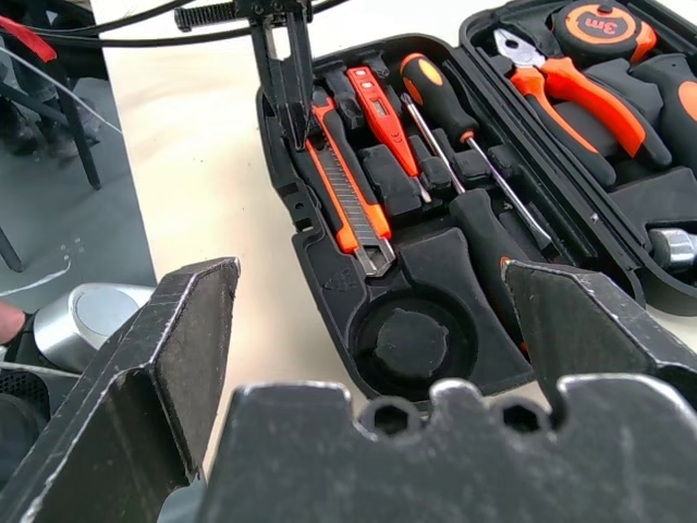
Figure out whether the utility knife at column 343, row 191 or the surface at column 534, row 49 is nearer the camera.
Answer: the utility knife at column 343, row 191
the surface at column 129, row 300 or the surface at column 293, row 153 nearer to camera
Answer: the surface at column 293, row 153
the surface at column 612, row 21 or the surface at column 576, row 437 nearer to camera
Answer: the surface at column 576, row 437
Checking: how far is the red tester screwdriver at column 375, row 108 from my camera right now?
Answer: about 0.277 metres
Please determine whether the surface at column 382, row 385 is closer to the camera than the surface at column 220, row 381. (yes/no)
Answer: no
